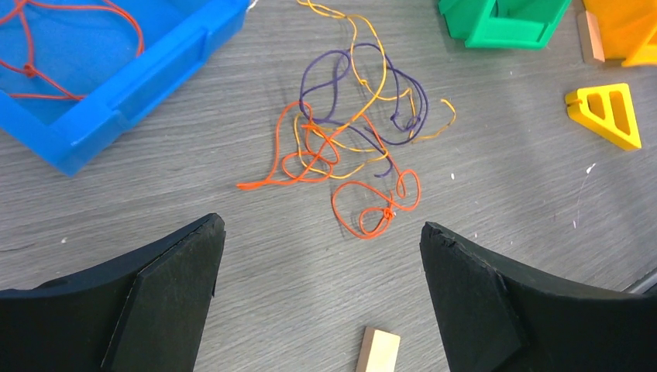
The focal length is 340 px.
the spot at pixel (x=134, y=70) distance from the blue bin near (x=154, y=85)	1.6 cm.
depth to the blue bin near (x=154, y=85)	19.7 cm.
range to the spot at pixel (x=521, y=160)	37.6 cm.
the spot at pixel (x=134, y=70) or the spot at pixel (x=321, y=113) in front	The spot at pixel (x=134, y=70).
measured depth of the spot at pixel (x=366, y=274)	27.4 cm.
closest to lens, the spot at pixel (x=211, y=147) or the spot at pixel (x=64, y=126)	The spot at pixel (x=64, y=126).
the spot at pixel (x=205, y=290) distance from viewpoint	12.6 cm.
